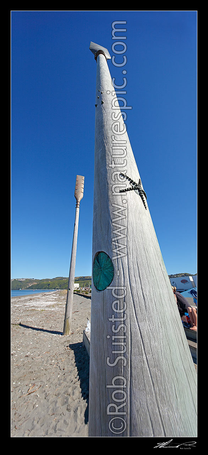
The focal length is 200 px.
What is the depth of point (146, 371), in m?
1.91
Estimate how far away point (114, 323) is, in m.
2.04
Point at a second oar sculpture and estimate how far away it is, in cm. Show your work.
Position in the image: (132, 296)
Opposite edges: (97, 45), (148, 435)
Span in the image = sqrt((148 - 97)**2 + (435 - 45)**2) = 393 px
True span ~ 400.0 cm
Depth = focal length * true span / span in the image = 200 * 400.0 / 393 = 203.6 cm
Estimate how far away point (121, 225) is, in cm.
222.2
